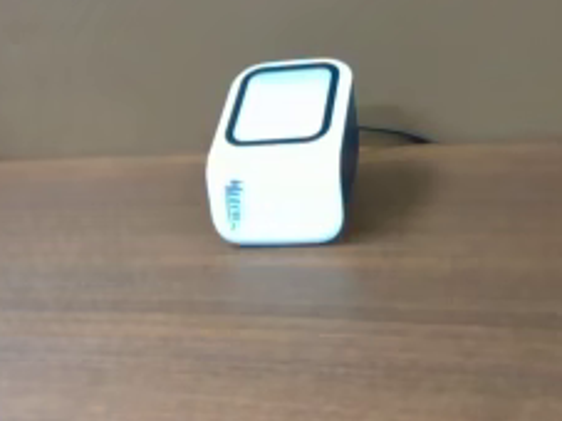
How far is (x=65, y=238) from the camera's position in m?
0.600

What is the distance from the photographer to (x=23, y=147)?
2.487 feet

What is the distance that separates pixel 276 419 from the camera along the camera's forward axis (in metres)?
0.388

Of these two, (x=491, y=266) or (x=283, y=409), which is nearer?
(x=283, y=409)

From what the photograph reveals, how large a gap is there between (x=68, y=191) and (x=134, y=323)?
22.9 cm

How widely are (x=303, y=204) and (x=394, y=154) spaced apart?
14.5 cm

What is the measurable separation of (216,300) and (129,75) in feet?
0.911

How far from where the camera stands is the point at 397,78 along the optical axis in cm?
62.3

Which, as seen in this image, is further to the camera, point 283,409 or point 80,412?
point 80,412

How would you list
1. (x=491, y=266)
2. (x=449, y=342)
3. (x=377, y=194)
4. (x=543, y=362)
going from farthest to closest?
(x=377, y=194) → (x=491, y=266) → (x=449, y=342) → (x=543, y=362)

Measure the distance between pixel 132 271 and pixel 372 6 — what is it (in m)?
0.264

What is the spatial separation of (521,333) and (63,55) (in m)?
0.467

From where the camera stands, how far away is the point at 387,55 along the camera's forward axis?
2.025ft

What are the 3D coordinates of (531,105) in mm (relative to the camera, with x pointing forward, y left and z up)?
(604, -192, 81)

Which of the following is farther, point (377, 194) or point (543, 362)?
point (377, 194)

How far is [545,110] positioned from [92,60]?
37.8cm

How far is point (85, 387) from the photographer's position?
43.6 centimetres

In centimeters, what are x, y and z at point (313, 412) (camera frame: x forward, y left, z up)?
(38.7, -1.6, -9.5)

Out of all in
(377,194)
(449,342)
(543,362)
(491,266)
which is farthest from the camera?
(377,194)

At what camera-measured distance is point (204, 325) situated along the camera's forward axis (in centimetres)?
46.9

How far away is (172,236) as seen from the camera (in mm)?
575

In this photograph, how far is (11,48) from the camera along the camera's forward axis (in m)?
0.709

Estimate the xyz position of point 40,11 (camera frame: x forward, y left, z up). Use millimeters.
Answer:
(683, 203, 170)
